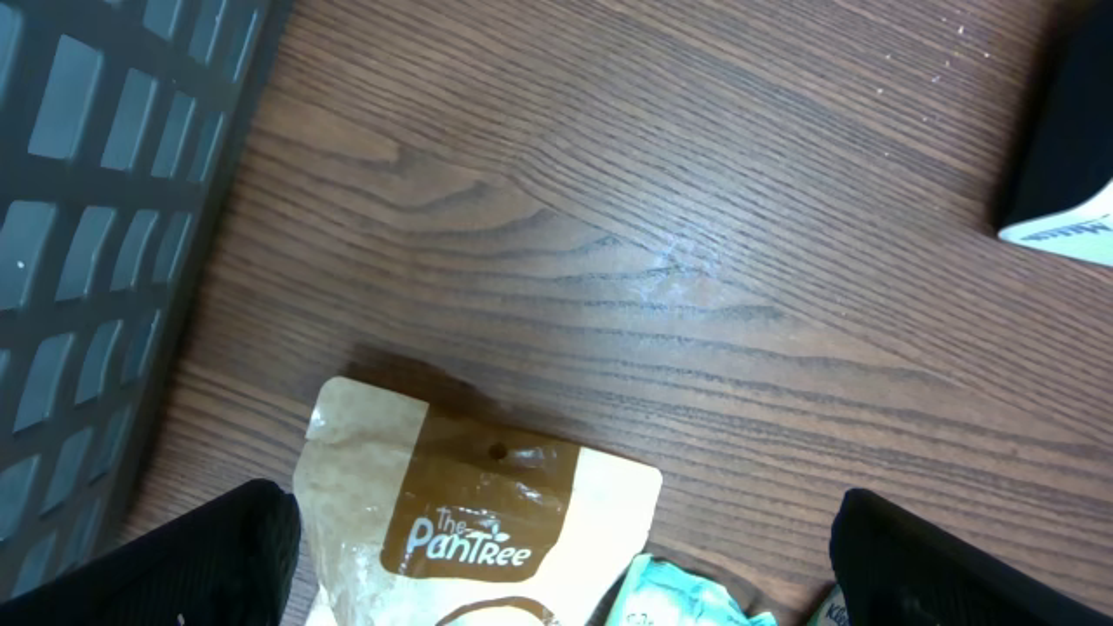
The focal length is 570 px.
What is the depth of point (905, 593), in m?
0.077
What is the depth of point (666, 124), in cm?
24.8
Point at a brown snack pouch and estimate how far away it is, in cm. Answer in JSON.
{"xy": [477, 520], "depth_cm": 22.7}
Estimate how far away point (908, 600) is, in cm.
7.7
